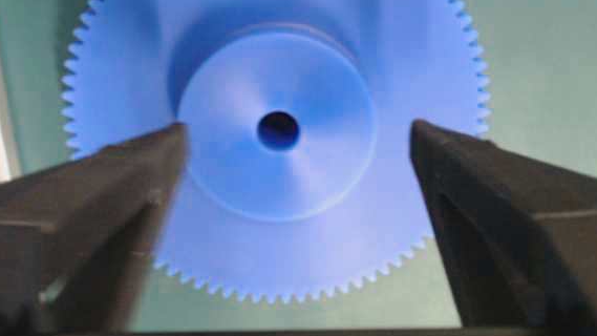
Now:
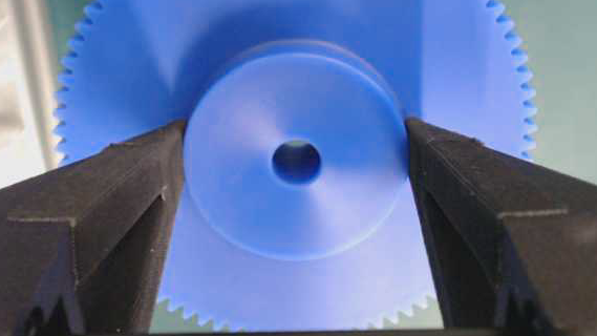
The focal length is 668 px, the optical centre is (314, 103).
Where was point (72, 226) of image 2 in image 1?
on the gripper
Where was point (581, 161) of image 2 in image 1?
hidden
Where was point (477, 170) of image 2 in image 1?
on the gripper
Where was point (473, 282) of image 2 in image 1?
on the gripper
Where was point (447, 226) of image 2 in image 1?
on the gripper
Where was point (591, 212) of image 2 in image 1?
on the gripper
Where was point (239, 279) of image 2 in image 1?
out of view
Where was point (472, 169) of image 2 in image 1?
on the gripper
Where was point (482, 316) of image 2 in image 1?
on the gripper
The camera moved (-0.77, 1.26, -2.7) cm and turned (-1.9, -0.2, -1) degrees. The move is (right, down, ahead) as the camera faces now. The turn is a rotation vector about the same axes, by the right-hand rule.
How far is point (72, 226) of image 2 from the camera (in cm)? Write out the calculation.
Match in image 1: it moves with the camera, so can't triangulate
Depth by eye ≈ 9.8 cm
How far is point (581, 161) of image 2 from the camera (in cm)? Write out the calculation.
Match in image 1: hidden, so can't triangulate
Depth by eye ≈ 25.8 cm
